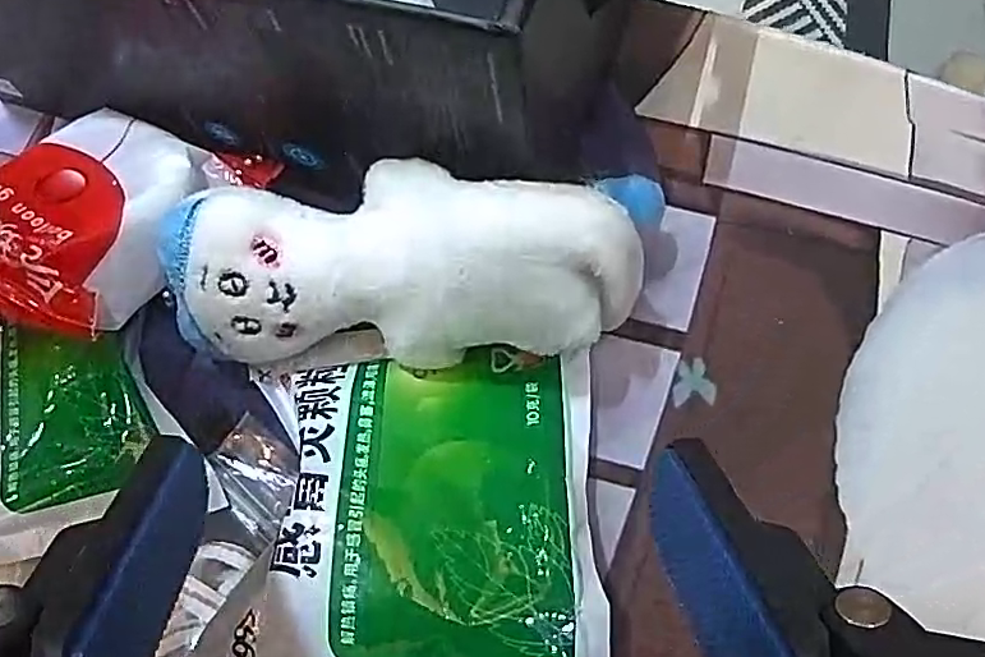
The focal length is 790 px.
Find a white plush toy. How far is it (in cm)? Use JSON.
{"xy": [441, 266], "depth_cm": 12.5}
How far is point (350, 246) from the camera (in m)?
0.131
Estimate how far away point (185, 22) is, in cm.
12.9
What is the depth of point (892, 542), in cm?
12.4
